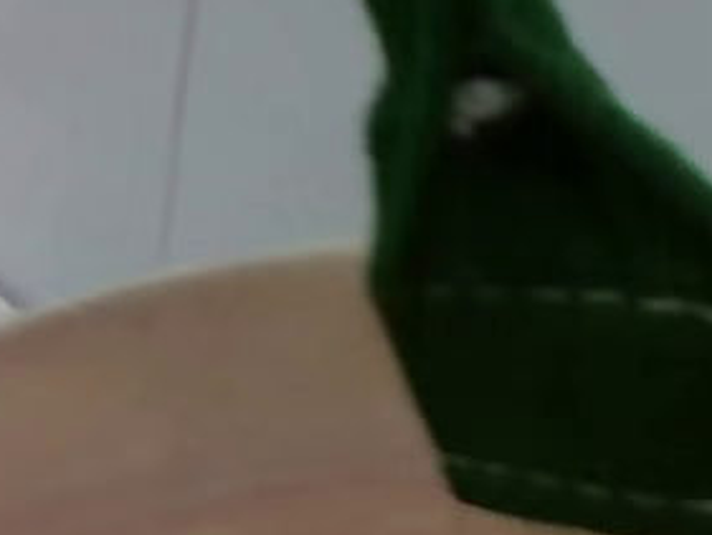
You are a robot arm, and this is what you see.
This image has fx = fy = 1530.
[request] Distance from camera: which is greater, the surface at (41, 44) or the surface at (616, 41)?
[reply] surface at (41, 44)
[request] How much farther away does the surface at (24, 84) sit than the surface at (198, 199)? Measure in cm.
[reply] 8.0
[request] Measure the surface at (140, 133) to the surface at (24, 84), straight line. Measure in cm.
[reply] 8.0
